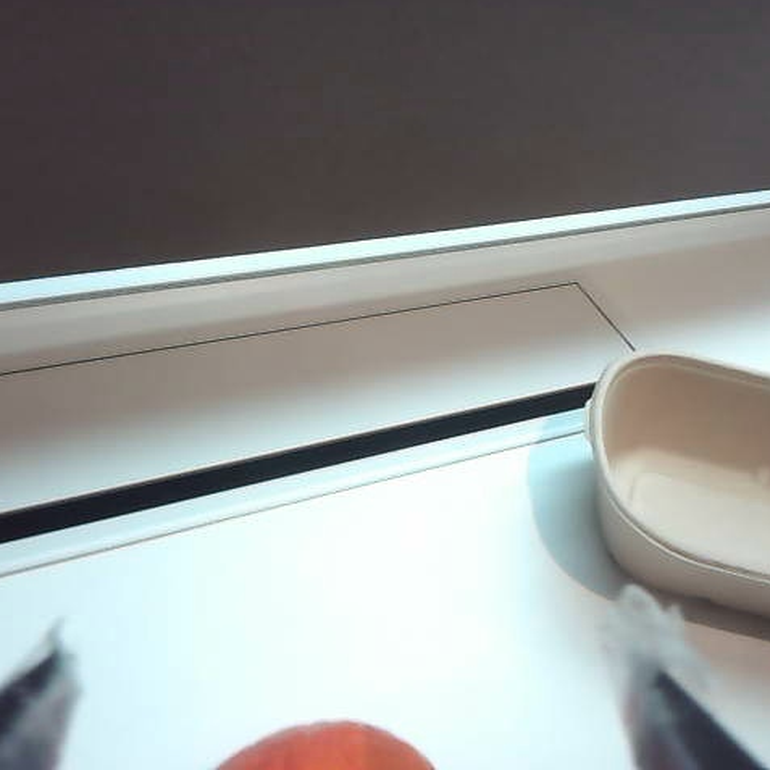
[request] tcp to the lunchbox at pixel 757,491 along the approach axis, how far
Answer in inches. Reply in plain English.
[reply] The fingertips would draw even with the lunchbox at pixel 757,491 after a forward move of 8 in.
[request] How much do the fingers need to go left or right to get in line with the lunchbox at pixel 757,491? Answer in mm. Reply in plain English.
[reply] For the fingers to line up with the lunchbox at pixel 757,491, the hand should shift 166 mm to the right.
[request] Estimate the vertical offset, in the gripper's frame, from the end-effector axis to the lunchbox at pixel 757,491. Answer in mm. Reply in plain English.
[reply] The gripper's vertical error to the lunchbox at pixel 757,491, expressed in its own frame, is 129 mm down.
